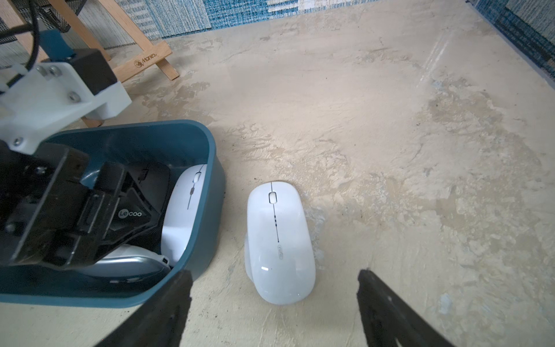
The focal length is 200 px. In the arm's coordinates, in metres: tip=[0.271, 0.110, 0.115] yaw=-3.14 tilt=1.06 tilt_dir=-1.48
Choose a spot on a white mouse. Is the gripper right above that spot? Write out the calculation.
White mouse: pixel (280, 265)
Where the gripper would land: (290, 295)
Gap right in the picture ≈ -0.006 m
Gap up in the picture ≈ 0.020 m
Picture right, in the arm's axes = (cos(yaw), sin(yaw)) = (cos(-3.14), sin(-3.14)) = (-1.000, -0.002)
Picture up, in the arm's axes = (-sin(yaw), cos(yaw)) = (0.002, -1.000)
Move = gap right × picture right + gap up × picture up = -0.006 × (-1.000, -0.002) + 0.020 × (0.002, -1.000) = (0.006, -0.020) m
Goal = tip + move = (0.271, 0.110) + (0.006, -0.020) = (0.277, 0.090) m
Length of the move = √(0.006² + (-0.020)²) = 0.021 m
Lined up (within 0.02 m)? 0.021 ≥ 0.02, so no
